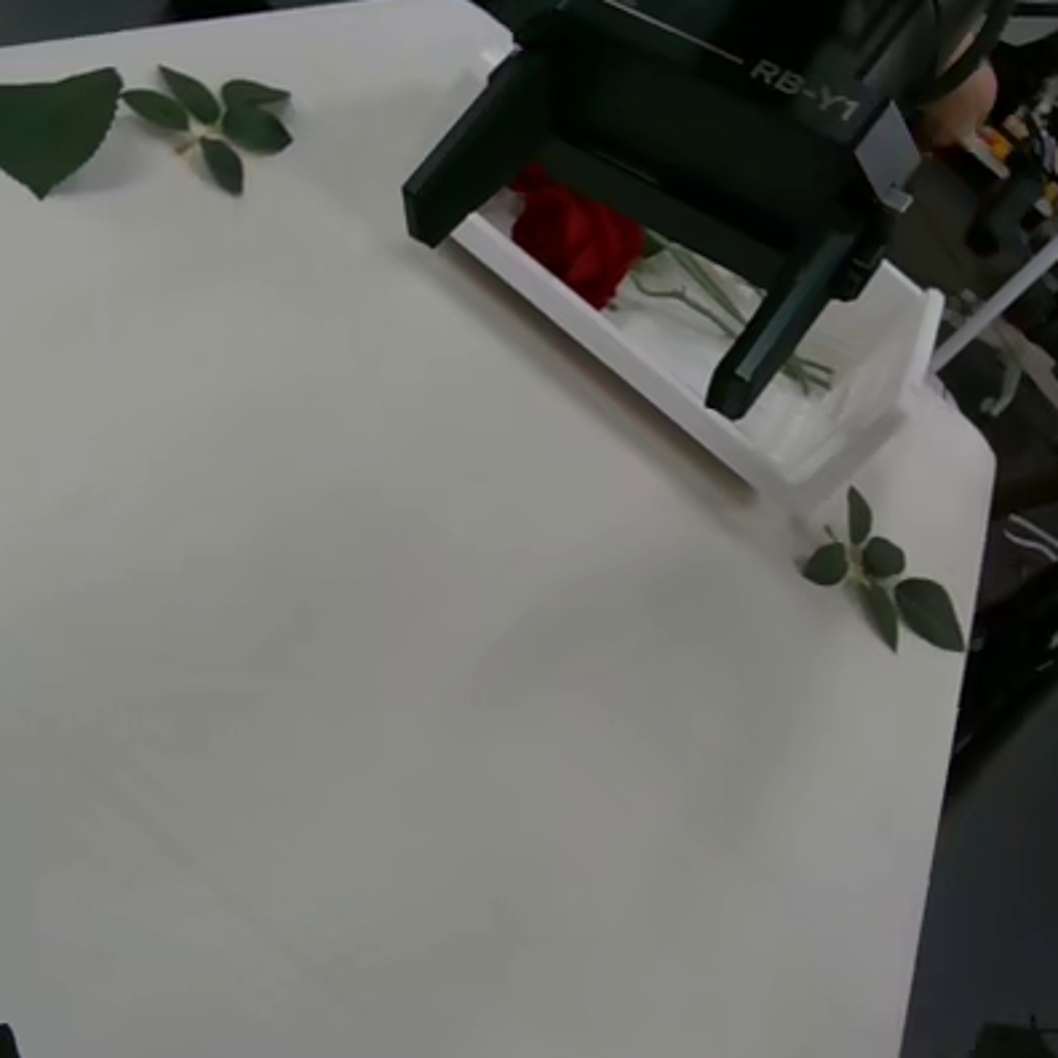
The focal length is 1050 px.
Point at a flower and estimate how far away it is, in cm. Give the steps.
Pixel: (591, 249)
Opposite edges: (525, 204), (627, 273)
Apparent size = √((627 − 525)² + (273 − 204)²) = 123 px
True size ≈ 8.6 cm
Distance = focal length × true size / apparent size = 1050 × 8.6 / 123 = 73.4 cm
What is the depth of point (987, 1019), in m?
1.60
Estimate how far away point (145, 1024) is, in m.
0.34
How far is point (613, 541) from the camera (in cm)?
62.1
